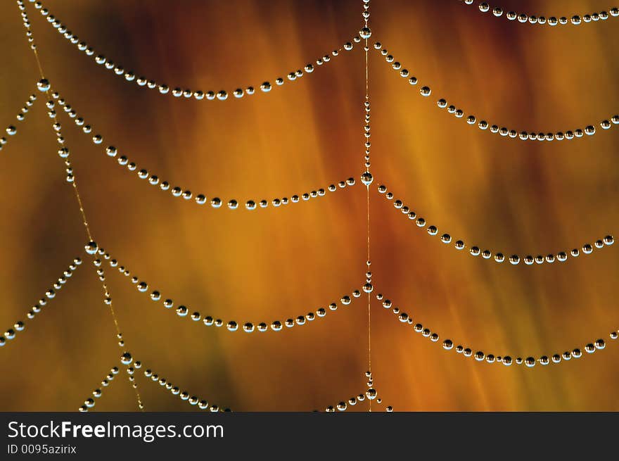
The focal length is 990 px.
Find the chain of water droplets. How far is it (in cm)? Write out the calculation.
Position in the image: (179, 189)
Endpoints: (53, 96), (352, 185)
Apparent span = √((352 − 53)² + (185 − 96)²) = 312 px
Physical span ≈ 2.0 cm
Distance from the camera = focal length × physical span ÷ apparent span = 990 × 2.0 ÷ 312 = 6.3 cm
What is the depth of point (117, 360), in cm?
6.9
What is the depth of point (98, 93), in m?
0.064
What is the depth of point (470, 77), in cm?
6.5
